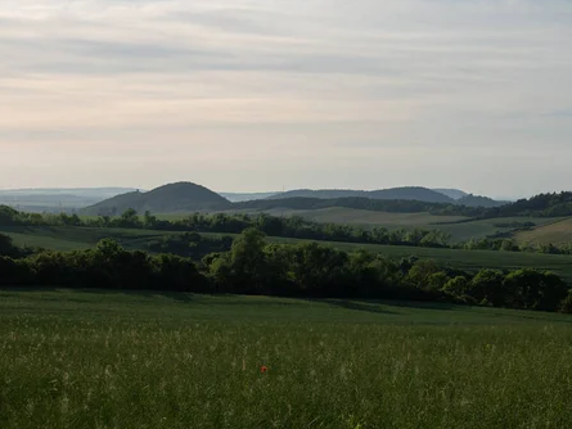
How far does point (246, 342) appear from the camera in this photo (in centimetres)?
1606

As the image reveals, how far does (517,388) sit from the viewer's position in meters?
8.35

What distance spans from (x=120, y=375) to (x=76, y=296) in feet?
141

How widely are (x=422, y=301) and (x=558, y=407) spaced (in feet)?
200

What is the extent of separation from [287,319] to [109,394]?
32667 mm

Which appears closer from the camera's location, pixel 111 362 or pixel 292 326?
pixel 111 362

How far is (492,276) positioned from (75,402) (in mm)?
71201

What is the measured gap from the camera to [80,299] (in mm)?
48366

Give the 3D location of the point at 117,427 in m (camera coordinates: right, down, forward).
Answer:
(-1.49, 1.88, 6.31)

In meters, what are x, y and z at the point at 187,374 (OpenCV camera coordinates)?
(-1.25, 2.03, 9.04)

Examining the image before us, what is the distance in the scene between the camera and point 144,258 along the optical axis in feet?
205

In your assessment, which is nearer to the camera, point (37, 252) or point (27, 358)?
point (27, 358)

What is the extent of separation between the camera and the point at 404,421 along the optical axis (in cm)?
668

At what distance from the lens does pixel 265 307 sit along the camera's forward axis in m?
52.2

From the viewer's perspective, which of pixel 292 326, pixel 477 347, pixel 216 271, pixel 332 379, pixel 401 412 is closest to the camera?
pixel 401 412

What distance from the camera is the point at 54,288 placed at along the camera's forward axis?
55.6 meters

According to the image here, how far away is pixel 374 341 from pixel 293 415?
11.1m

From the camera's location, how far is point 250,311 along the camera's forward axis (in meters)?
47.8

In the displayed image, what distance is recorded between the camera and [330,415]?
7.06 meters

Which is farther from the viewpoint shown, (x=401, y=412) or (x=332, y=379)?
(x=332, y=379)

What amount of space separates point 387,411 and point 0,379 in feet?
16.1

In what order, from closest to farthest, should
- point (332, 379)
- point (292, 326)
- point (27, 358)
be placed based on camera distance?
point (332, 379), point (27, 358), point (292, 326)

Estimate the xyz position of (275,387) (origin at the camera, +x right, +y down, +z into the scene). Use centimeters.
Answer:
(-12, 198, 810)
